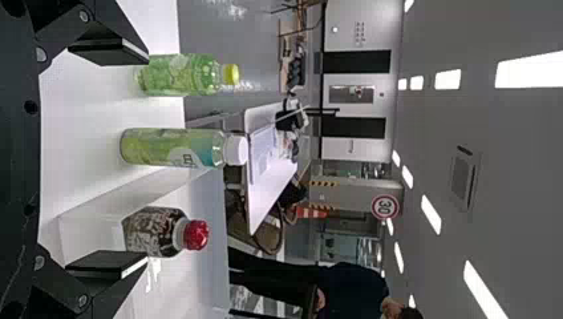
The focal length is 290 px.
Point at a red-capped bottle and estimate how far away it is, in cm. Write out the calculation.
Location: (161, 233)
Endpoints: (164, 257), (167, 208)
Size in the image = √((167 - 164)² + (257 - 208)²) = 49 px
Physical size ≈ 6.1 cm
Distance = focal length · physical size / size in the image = 290 · 6.1 / 49 = 36.1 cm
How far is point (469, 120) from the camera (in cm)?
378.4
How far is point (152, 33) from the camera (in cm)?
46.4
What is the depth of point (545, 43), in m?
2.466
